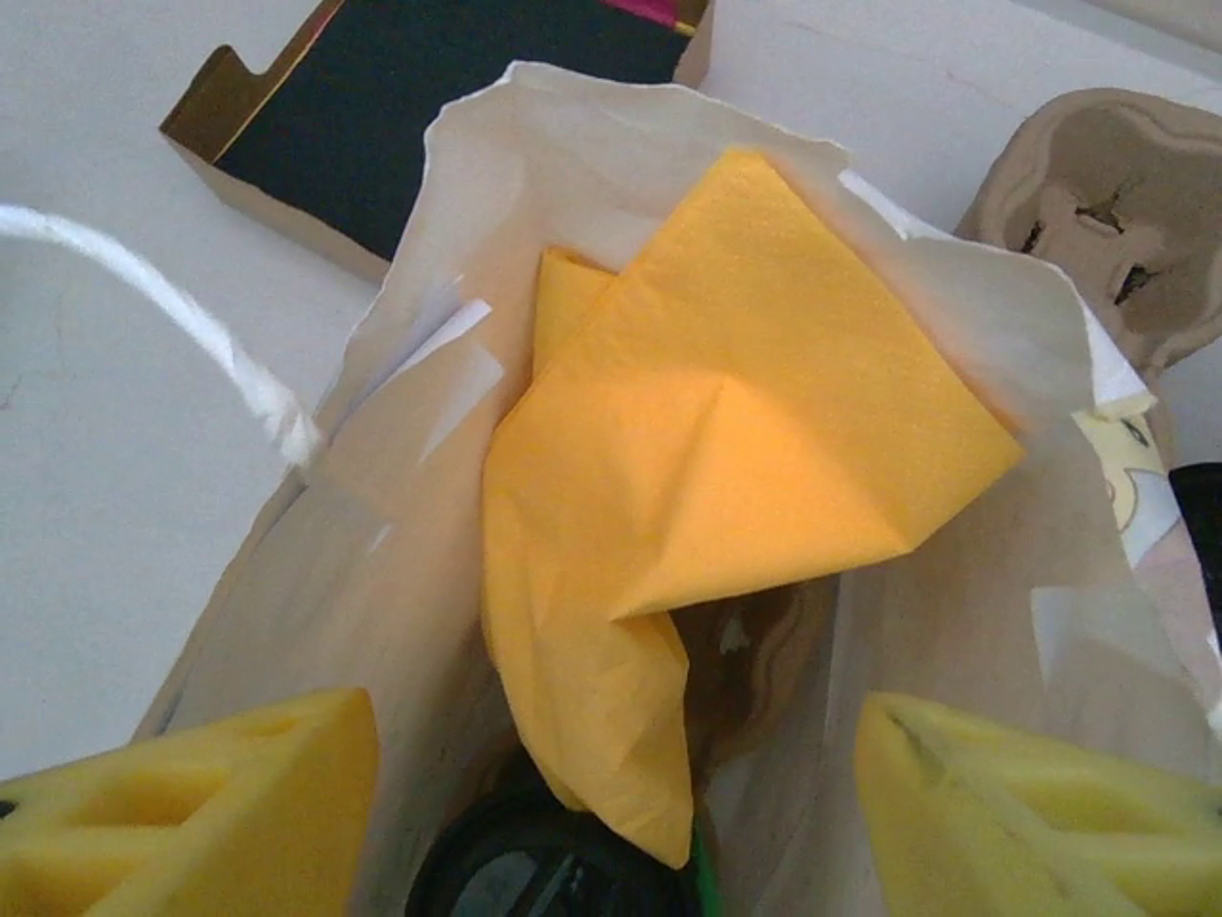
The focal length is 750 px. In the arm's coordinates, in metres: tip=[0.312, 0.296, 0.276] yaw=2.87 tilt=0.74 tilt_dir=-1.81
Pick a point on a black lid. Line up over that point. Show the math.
Black lid: pixel (545, 870)
Where the gripper would land: (627, 700)
Offset right in the picture ≈ -0.025 m
Offset up in the picture ≈ -0.049 m
Picture right, in the arm's axes = (cos(yaw), sin(yaw)) = (cos(2.87), sin(2.87)) = (-0.963, 0.268)
Picture up, in the arm's axes = (-sin(yaw), cos(yaw)) = (-0.268, -0.963)
Move = offset right × picture right + offset up × picture up = -0.025 × (-0.963, 0.268) + (-0.049) × (-0.268, -0.963) = (0.037, 0.040) m
New position = tip + move = (0.312, 0.296) + (0.037, 0.040) = (0.349, 0.336) m
Distance to move = √(0.037² + 0.040²) = 0.054 m
Lined up before moving (within 0.02 m)? 0.054 ≥ 0.02, so no
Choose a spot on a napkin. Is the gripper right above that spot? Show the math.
Napkin: pixel (745, 440)
Where the gripper would land: (627, 700)
Offset right in the picture ≈ 0.024 m
Offset up in the picture ≈ 0.052 m
Picture right, in the arm's axes = (cos(yaw), sin(yaw)) = (cos(2.87), sin(2.87)) = (-0.963, 0.268)
Picture up, in the arm's axes = (-sin(yaw), cos(yaw)) = (-0.268, -0.963)
Move = offset right × picture right + offset up × picture up = 0.024 × (-0.963, 0.268) + 0.052 × (-0.268, -0.963) = (-0.037, -0.044) m
New position = tip + move = (0.312, 0.296) + (-0.037, -0.044) = (0.275, 0.252) m
Distance to move = √((-0.037)² + (-0.044)²) = 0.057 m
Lined up (within 0.02 m)? 0.057 ≥ 0.02, so no
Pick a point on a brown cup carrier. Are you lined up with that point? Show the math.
Brown cup carrier: pixel (1106, 170)
Where the gripper would land: (627, 700)
Offset right in the picture ≈ 0.207 m
Offset up in the picture ≈ 0.217 m
Picture right, in the arm's axes = (cos(yaw), sin(yaw)) = (cos(2.87), sin(2.87)) = (-0.963, 0.268)
Picture up, in the arm's axes = (-sin(yaw), cos(yaw)) = (-0.268, -0.963)
Move = offset right × picture right + offset up × picture up = 0.207 × (-0.963, 0.268) + 0.217 × (-0.268, -0.963) = (-0.257, -0.153) m
New position = tip + move = (0.312, 0.296) + (-0.257, -0.153) = (0.055, 0.143) m
Distance to move = √((-0.257)² + (-0.153)²) = 0.299 m
Lined up (within 0.02 m)? 0.299 ≥ 0.02, so no
